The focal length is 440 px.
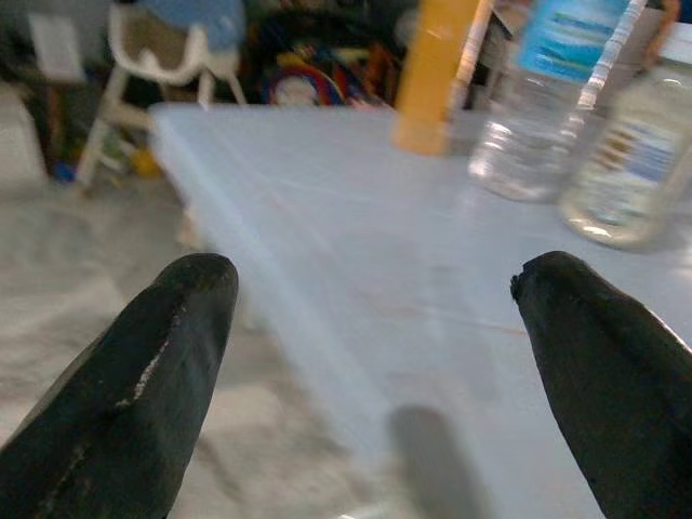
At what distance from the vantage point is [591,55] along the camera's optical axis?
0.29 meters

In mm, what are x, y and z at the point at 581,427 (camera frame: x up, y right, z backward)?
(-31, 42, -78)

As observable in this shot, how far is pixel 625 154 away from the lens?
296 mm

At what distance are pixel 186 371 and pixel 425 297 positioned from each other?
0.510 ft

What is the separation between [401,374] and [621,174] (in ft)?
0.77

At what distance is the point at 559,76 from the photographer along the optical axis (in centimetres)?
30.9

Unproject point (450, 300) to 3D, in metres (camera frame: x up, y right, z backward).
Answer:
(-0.022, 0.052, -0.215)

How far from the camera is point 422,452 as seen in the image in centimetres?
14.8

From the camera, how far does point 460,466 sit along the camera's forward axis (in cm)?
14.3

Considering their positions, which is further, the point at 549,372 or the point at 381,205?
the point at 381,205

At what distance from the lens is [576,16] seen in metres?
0.29

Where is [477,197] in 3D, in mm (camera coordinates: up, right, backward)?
(43, 100, -329)

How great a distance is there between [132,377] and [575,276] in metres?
0.08

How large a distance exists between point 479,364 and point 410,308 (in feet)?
0.13

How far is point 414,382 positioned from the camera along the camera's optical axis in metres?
0.17

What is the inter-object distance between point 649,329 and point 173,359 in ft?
0.24

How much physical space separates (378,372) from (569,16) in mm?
277

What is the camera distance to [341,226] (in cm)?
26.3

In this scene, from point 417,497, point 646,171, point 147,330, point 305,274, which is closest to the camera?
point 147,330

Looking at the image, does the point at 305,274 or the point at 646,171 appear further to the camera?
the point at 646,171

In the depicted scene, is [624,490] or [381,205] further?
[381,205]

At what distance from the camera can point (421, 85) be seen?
38.9 cm

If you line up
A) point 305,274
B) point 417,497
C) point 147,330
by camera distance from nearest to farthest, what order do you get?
1. point 147,330
2. point 417,497
3. point 305,274
